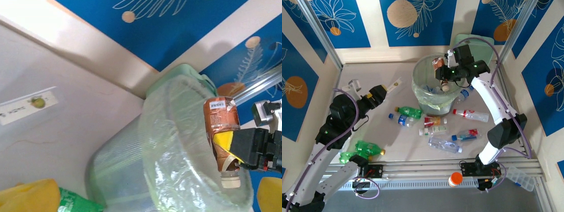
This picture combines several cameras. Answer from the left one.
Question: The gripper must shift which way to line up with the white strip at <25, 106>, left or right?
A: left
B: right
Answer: A

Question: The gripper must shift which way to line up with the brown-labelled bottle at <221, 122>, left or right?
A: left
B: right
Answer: B

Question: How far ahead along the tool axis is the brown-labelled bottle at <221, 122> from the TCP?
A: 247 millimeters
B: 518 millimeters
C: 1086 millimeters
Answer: A

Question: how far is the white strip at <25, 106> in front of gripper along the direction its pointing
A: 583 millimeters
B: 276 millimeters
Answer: B

